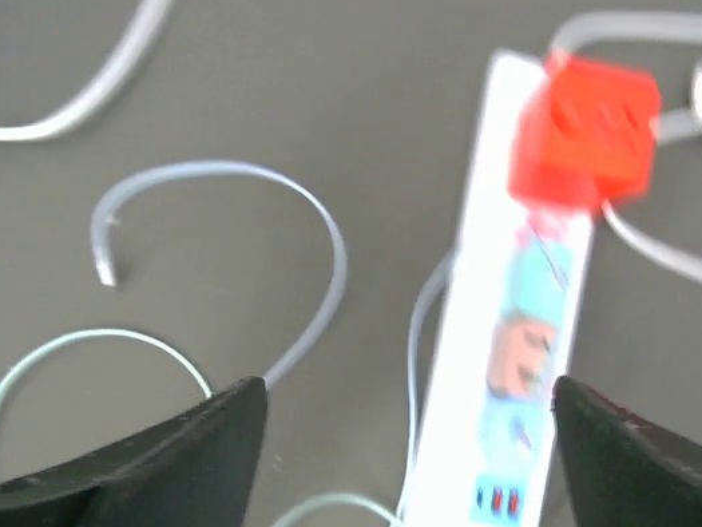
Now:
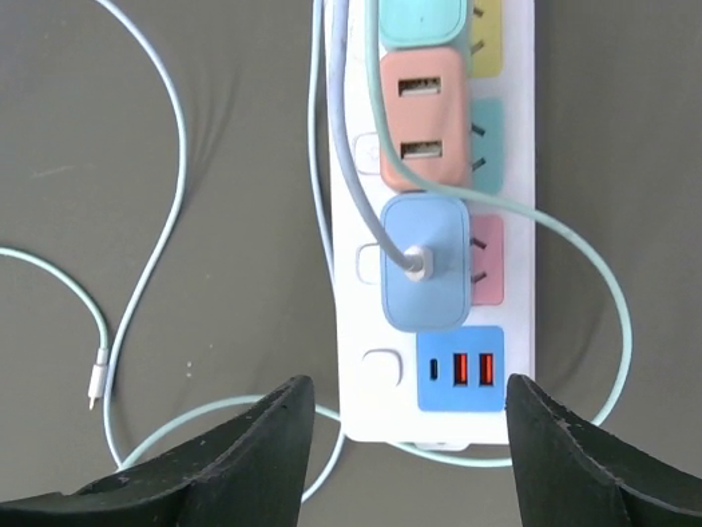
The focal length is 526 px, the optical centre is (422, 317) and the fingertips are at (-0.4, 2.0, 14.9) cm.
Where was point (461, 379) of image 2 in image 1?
[496, 507]
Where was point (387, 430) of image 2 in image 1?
out of view
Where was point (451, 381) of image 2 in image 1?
[489, 508]
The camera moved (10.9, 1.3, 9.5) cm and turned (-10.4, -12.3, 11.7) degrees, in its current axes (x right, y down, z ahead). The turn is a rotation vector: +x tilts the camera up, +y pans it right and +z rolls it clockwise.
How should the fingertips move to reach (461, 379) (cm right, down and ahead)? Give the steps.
Same point in image 1: (496, 507)
Lens distortion: small
Corrected for the turn = (496, 507) rotated by (10.4, 12.3, -11.7) degrees = (639, 383)
Shift in x = 639 - 461 = 178 px
Pixels from centre = 639 - 422 = 217 px
Depth = (focal length * move right - pixels from centre * move ahead) / shift = (526 * 10.9 - 217 * 9.5) / 178 = (5733.4 - 2061.5) / 178 = 3671.9 / 178 = 20.6 cm
Right of the camera = (x - centre x) * depth / focal length = (461 - 422) * 20.6 / 526 = 1.5 cm
Down from the camera = (y - centre y) * depth / focal length = (379 - 317) * 20.6 / 526 = 2.4 cm
Offset = (right, down, depth) - fingertips = (1.5, 2.4, 20.6) - (-0.4, 2.0, 14.9) = (1.9, 0.4, 5.7) cm
Would the fingertips close on that exact spot? no
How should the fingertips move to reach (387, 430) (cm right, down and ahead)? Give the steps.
Same point in image 1: out of view, so can't triangulate
Depth by eye ≈ 21.3 cm
Right of the camera = (x - centre x) * depth / focal length = (387 - 422) * 21.3 / 526 = -1.4 cm
Down from the camera = (y - centre y) * depth / focal length = (430 - 317) * 21.3 / 526 = 4.6 cm
Offset = (right, down, depth) - fingertips = (-1.4, 4.6, 21.3) - (-0.4, 2.0, 14.9) = (-1.0, 2.6, 6.4) cm
Would the fingertips close on that exact spot? no
